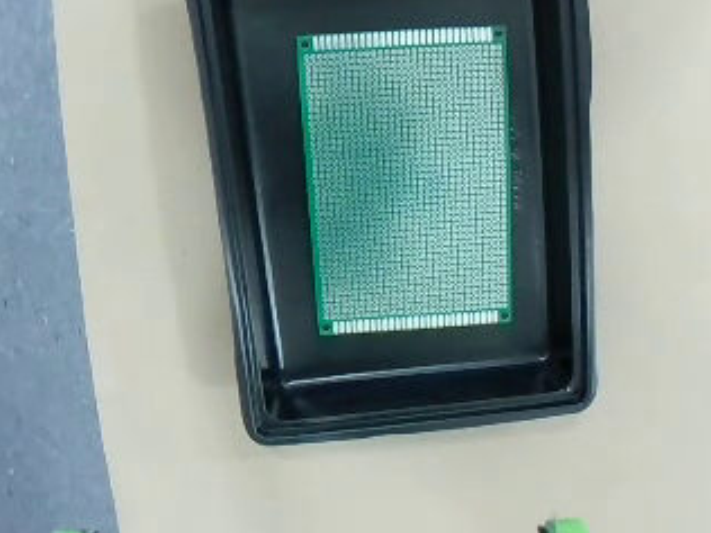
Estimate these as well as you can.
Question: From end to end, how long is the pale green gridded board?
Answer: About 11.9 cm

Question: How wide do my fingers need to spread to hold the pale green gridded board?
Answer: About 8.0 cm

